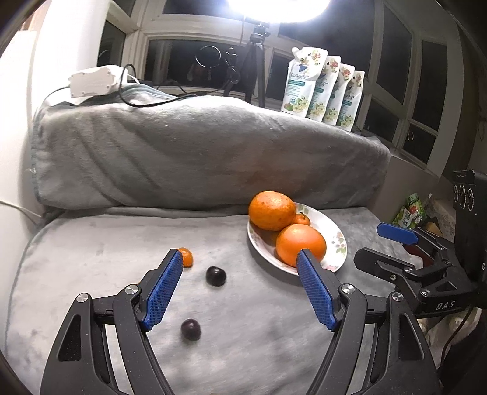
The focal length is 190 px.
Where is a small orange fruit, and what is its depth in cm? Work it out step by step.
Pixel: (188, 259)
Opposite edges: (183, 247), (189, 267)
Apparent size = sqrt((189 - 183)^2 + (267 - 247)^2) = 21 px
Real size ≈ 2.8 cm
Depth = focal length * real size / apparent size = 190 * 2.8 / 21 = 25.3 cm
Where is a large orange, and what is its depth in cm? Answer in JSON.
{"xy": [298, 236], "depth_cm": 24.5}
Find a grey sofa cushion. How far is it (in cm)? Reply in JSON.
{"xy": [207, 152], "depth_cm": 27.2}
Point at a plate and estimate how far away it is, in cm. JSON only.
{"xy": [262, 240], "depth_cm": 29.7}
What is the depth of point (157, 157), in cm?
25.8
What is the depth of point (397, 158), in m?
0.431
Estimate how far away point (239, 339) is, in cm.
17.2
